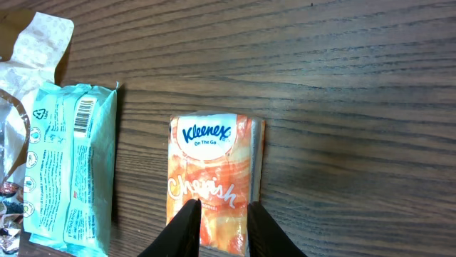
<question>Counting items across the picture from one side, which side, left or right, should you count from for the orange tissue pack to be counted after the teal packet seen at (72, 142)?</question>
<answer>left</answer>
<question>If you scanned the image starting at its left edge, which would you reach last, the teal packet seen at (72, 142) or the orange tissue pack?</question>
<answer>the orange tissue pack</answer>
